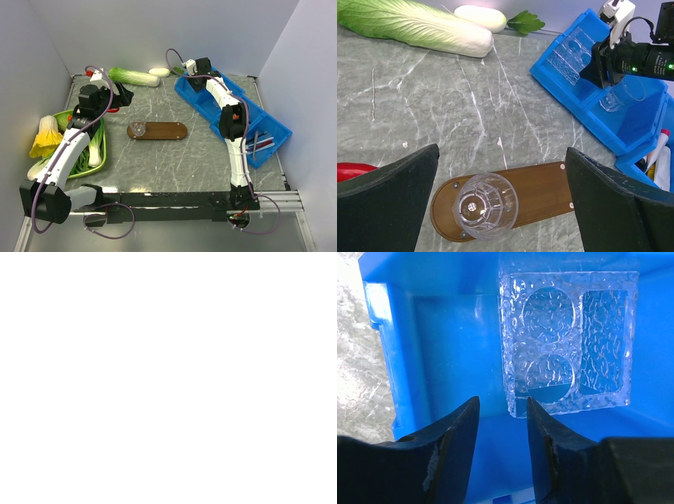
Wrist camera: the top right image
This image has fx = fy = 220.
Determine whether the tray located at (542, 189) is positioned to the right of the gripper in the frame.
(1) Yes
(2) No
1
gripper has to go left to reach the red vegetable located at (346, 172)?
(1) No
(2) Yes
2
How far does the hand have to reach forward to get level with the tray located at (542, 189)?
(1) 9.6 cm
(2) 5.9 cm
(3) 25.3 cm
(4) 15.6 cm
1
